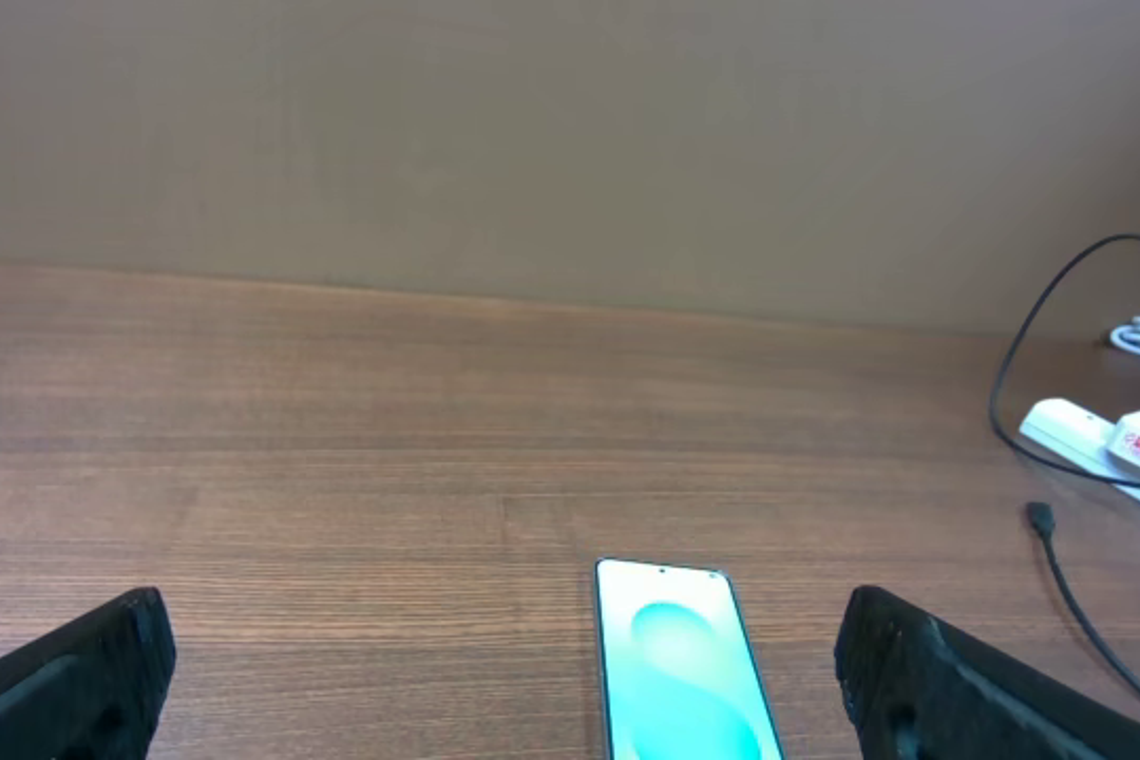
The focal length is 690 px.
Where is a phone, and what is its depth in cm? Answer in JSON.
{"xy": [685, 697], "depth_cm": 28.6}
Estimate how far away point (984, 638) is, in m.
0.34
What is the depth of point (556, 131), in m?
0.57
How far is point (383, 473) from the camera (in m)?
0.39
